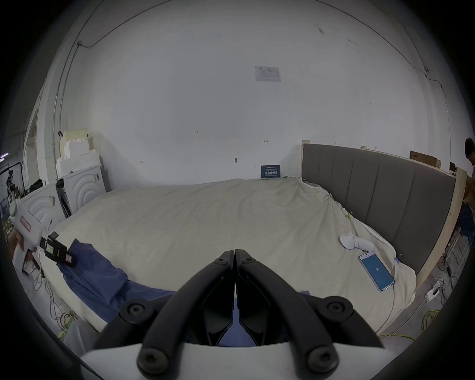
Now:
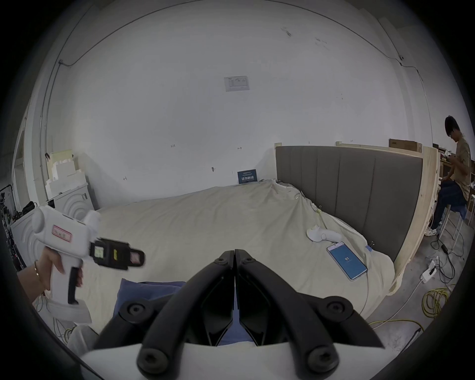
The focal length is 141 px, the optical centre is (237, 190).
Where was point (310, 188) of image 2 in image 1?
[341, 191]
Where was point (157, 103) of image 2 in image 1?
[182, 86]
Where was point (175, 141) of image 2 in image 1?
[198, 127]
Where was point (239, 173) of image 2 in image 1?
[262, 167]
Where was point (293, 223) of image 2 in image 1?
[325, 226]
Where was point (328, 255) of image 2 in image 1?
[360, 264]
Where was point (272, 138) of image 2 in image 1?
[299, 135]
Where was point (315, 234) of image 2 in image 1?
[348, 241]
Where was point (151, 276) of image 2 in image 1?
[167, 274]
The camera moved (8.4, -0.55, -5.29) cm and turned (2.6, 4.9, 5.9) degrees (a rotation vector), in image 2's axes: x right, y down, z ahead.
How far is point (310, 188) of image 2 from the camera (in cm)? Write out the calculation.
In image 1: (341, 191)
Lens distortion: too large to triangulate
Depth ≈ 68.7 cm
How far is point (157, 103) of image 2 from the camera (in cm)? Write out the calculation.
In image 1: (182, 86)
Lens distortion: too large to triangulate
Depth ≈ 103.2 cm
